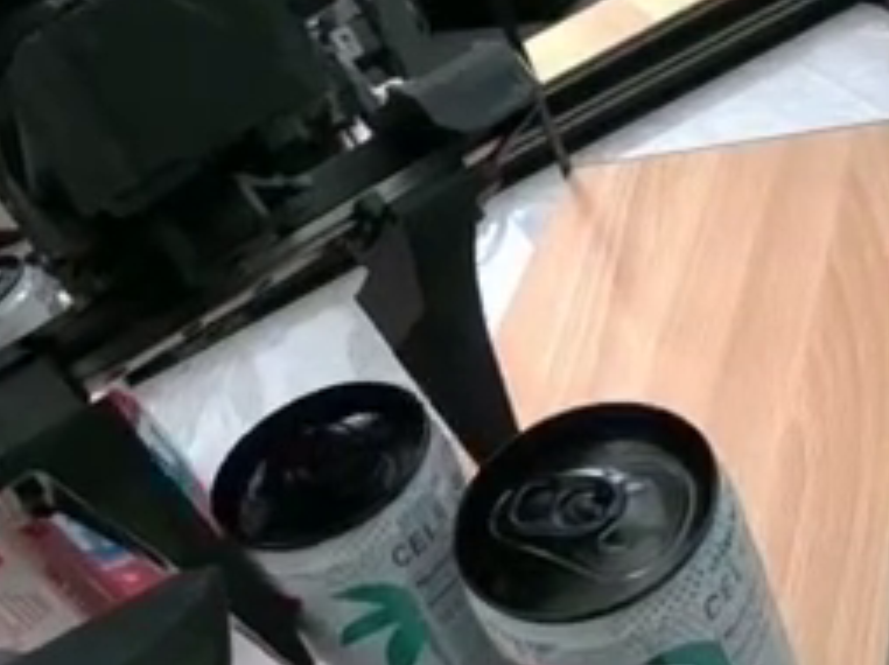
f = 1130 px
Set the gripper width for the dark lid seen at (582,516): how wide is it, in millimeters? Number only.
53
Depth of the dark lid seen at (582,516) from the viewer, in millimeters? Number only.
220
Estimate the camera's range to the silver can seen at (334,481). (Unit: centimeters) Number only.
25.0
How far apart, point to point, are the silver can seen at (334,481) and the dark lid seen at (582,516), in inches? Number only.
2.4
